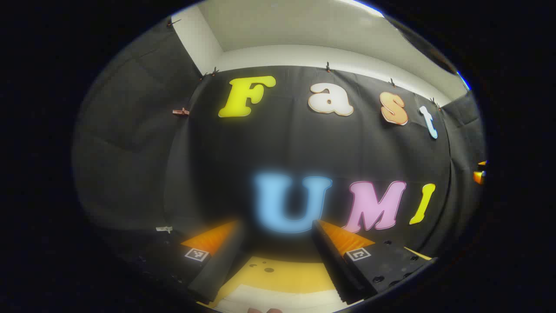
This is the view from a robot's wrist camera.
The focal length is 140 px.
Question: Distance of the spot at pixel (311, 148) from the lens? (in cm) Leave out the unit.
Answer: 59.1

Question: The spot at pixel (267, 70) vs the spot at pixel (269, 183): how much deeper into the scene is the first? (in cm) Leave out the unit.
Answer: 12.2

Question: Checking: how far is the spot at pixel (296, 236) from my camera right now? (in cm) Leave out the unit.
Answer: 57.4

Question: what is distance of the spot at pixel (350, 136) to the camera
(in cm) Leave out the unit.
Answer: 57.1

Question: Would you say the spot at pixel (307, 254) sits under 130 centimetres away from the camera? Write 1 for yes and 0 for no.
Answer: 1

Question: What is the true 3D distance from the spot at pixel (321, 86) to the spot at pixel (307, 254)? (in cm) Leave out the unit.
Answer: 106.9

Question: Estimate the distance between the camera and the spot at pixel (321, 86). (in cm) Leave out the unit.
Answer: 66.4

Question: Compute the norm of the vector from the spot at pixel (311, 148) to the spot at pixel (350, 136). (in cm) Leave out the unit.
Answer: 19.9

